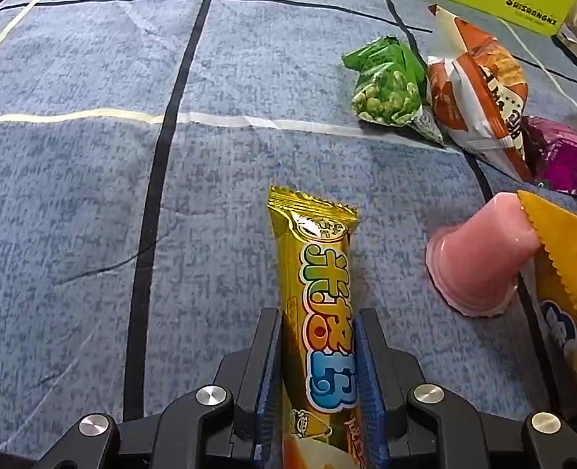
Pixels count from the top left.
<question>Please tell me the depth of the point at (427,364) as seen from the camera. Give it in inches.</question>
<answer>5.2 in</answer>
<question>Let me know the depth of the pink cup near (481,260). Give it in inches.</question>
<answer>5.2 in</answer>
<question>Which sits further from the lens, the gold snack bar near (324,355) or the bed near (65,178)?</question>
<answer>The bed</answer>
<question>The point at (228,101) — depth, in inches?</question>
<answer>7.5 in</answer>
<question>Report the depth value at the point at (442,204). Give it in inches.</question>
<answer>6.9 in</answer>
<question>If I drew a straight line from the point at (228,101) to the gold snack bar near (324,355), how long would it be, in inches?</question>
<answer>5.4 in</answer>
